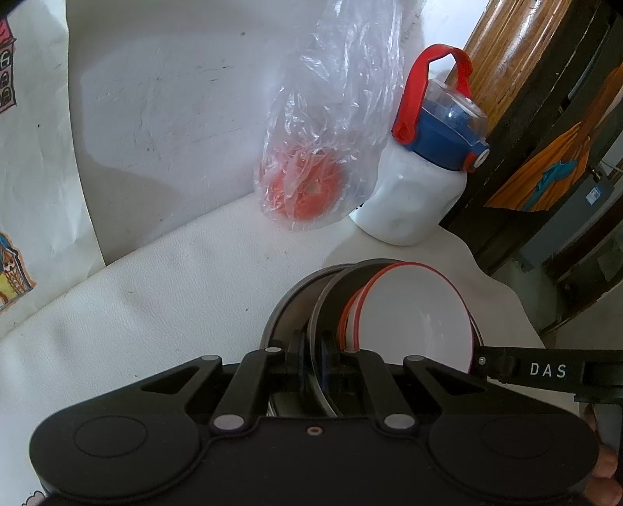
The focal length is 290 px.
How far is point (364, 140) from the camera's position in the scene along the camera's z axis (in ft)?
0.563

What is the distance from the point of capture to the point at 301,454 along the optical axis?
0.162 feet

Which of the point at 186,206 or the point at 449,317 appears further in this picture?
the point at 186,206

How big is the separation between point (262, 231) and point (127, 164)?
13.0 cm

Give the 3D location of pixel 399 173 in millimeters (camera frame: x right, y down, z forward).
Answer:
(71, -78, 225)

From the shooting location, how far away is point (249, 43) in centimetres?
14.6

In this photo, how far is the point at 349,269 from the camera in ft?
0.545

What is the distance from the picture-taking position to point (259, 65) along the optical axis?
0.168 metres

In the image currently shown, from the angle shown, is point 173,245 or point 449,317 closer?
point 449,317

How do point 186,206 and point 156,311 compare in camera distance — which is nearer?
point 156,311

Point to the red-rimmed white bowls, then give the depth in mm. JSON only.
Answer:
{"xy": [412, 311], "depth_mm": 171}

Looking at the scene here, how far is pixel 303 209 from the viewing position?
0.236 m

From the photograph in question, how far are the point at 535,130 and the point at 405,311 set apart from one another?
1.769ft

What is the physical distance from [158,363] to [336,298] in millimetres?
123

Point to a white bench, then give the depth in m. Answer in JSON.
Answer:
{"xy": [163, 296], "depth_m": 0.190}

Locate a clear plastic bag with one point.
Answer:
(331, 129)

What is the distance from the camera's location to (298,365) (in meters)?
0.105

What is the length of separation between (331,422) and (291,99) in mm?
162

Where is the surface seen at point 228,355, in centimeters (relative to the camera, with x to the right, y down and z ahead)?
(-5.7, 5.9, 18.4)

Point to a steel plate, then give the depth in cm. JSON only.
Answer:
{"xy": [331, 307], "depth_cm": 15.4}

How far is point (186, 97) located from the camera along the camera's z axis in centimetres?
15.0

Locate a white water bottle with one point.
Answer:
[420, 194]
